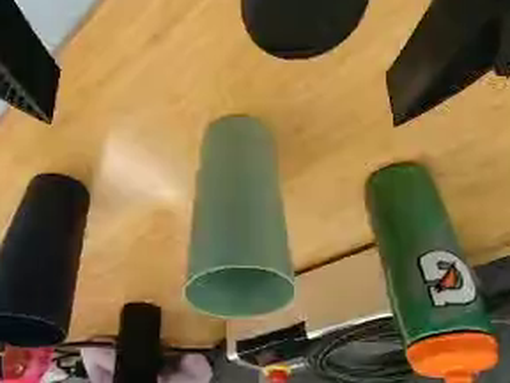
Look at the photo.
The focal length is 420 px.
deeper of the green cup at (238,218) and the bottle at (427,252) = the bottle
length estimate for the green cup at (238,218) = 181 millimeters
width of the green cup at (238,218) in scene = 73 millimeters
